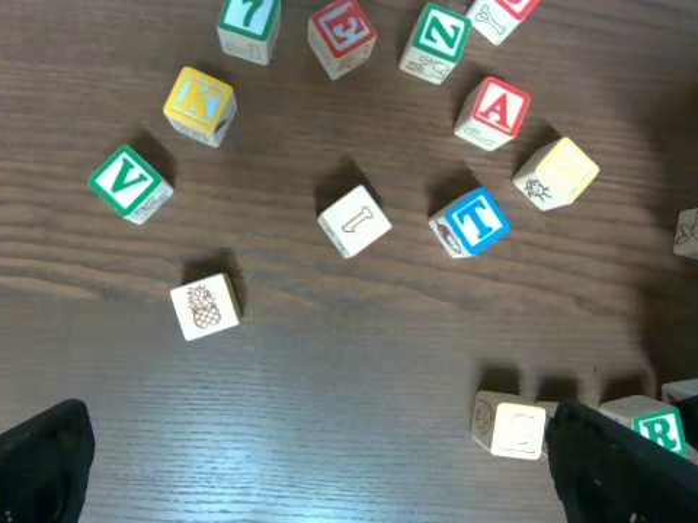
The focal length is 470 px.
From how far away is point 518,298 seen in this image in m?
0.314

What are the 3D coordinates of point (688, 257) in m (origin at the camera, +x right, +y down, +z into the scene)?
(0.228, -0.002, 0.333)

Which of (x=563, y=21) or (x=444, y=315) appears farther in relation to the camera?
(x=563, y=21)

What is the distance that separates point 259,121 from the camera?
0.962 ft

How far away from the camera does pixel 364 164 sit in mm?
302

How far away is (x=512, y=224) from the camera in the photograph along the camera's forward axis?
315mm

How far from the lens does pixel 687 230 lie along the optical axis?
0.324 m

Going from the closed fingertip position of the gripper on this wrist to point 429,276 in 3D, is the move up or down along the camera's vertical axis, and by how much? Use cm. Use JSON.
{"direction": "up", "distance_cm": 2.4}

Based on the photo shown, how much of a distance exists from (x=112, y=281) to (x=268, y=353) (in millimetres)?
104

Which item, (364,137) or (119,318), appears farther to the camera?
(364,137)

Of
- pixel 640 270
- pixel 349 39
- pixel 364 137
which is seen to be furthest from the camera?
pixel 640 270

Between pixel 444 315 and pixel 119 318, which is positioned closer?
pixel 119 318

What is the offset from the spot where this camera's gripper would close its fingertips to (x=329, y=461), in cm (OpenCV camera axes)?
(-0.5, 9.0, 19.6)

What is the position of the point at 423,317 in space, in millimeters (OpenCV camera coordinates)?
(47, 35, 304)

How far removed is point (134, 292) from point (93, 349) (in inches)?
1.63

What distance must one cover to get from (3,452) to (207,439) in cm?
22.9

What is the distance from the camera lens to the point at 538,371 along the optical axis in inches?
12.35

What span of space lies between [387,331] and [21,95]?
10.57 inches

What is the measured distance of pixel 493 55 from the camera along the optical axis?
0.318 metres

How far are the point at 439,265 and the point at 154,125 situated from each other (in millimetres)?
199

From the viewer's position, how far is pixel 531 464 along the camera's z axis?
311mm

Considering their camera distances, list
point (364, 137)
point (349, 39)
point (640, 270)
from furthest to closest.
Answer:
point (640, 270), point (364, 137), point (349, 39)

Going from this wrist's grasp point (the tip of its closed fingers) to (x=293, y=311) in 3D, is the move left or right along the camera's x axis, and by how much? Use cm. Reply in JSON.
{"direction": "left", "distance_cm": 2.7}

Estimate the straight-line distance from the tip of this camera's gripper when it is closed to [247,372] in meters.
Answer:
0.201

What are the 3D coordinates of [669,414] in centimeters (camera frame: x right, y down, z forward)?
(18.7, 9.0, 28.8)

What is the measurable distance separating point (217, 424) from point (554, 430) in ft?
0.761

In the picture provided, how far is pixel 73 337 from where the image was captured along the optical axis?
271 millimetres
